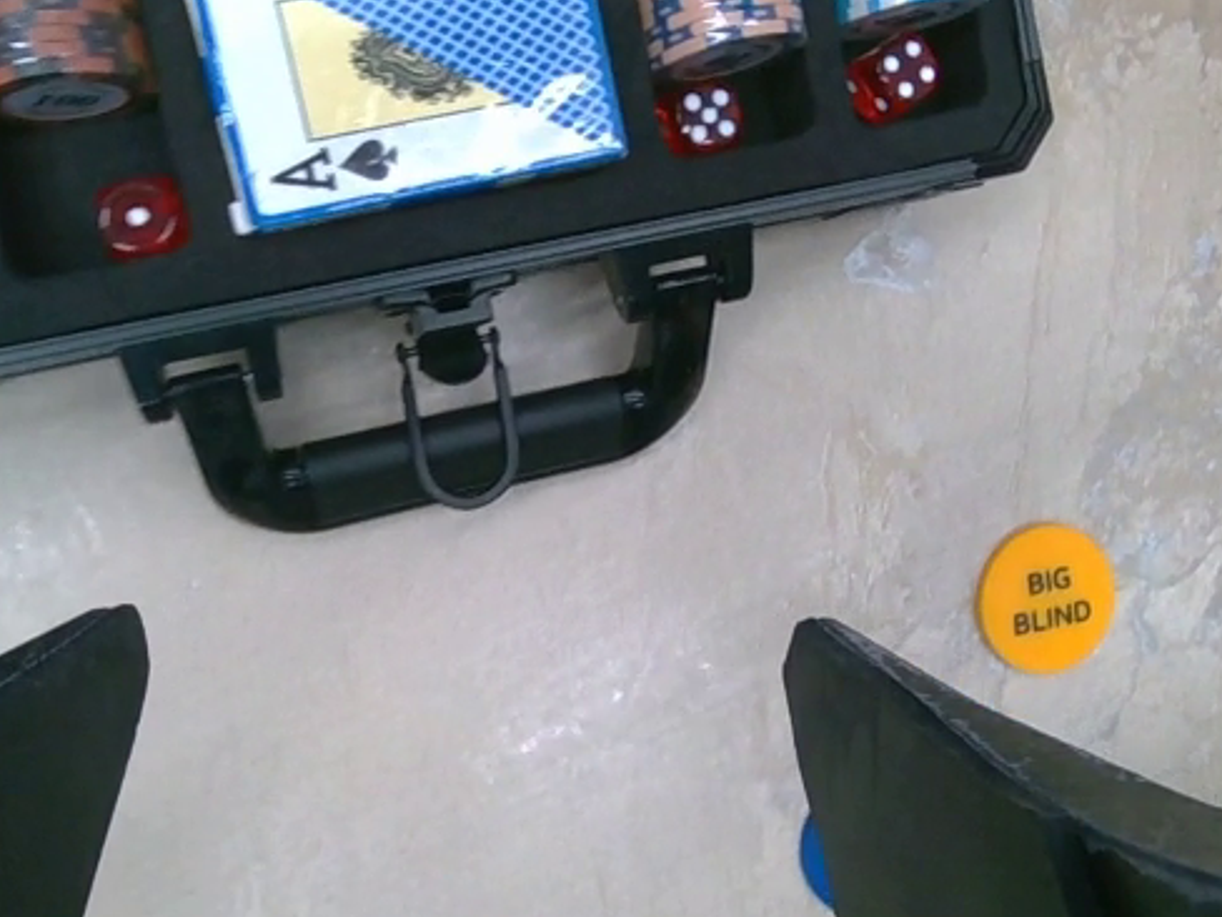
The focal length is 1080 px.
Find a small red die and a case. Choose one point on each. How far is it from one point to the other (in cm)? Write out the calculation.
Small red die: at (699, 108), depth ≈ 27.1 cm
Case: at (36, 304), depth ≈ 24.1 cm
Offset in the image plane ≈ 16.2 cm
Depth offset = 27.1 − 24.1 = 3.0 cm
Straight-line distance = √(offset in the image plane² + depth offset²) = √(16.2² + 3.0²) = 16.5 cm
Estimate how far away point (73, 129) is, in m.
0.255
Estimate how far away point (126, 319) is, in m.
0.245
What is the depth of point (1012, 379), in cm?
34.7
